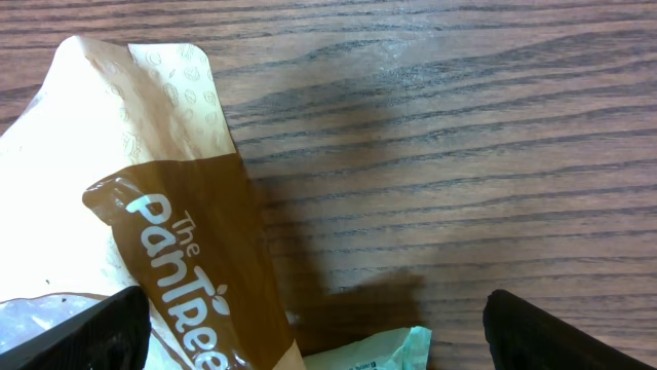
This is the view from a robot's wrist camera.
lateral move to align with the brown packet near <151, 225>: 47 mm left
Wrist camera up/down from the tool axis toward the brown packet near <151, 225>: Up
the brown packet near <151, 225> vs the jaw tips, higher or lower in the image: Higher
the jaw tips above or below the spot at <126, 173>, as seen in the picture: Below
